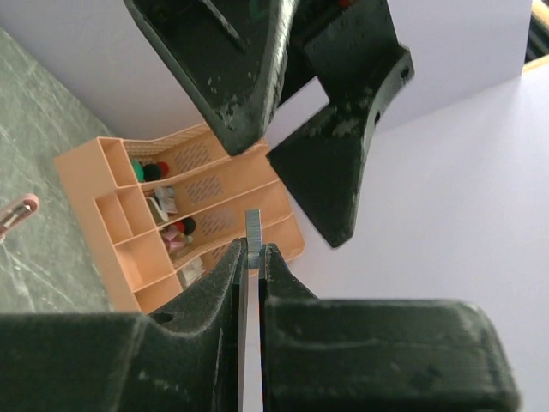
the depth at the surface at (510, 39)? 777 mm.
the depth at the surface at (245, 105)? 113 mm.
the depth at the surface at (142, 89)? 724 mm.
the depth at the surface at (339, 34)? 191 mm.
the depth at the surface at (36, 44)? 614 mm.
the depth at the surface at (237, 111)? 114 mm.
